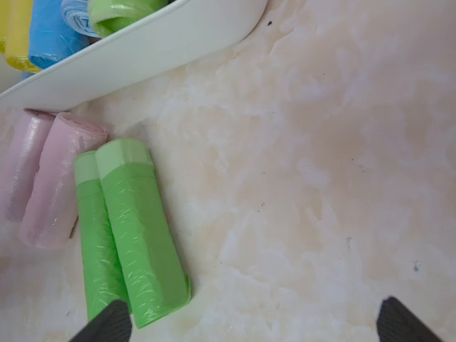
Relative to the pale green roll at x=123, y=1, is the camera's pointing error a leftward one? no
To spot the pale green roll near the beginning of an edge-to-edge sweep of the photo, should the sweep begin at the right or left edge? left
